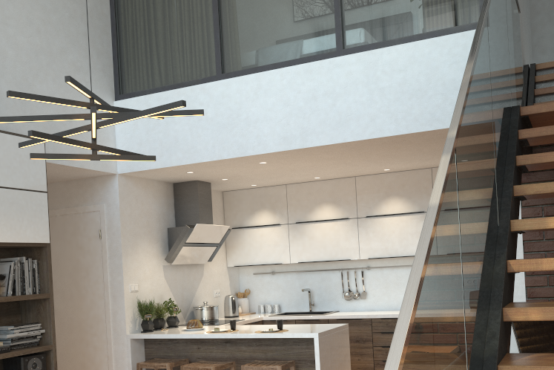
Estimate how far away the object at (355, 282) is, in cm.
781.5
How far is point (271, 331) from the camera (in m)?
5.866
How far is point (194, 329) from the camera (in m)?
6.442
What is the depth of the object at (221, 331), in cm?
611.9
